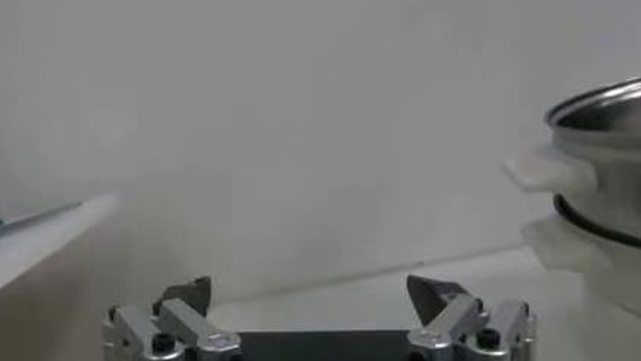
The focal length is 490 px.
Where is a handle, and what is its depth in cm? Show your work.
Location: (543, 170)
Endpoints: (504, 170), (594, 170)
Apparent size = 594 - 504 = 90 px
Actual size ~ 6.3 cm
Depth = focal length * actual size / apparent size = 490 * 6.3 / 90 = 34.3 cm
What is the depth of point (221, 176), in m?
0.708
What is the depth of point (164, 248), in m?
0.742
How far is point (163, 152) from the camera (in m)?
0.711
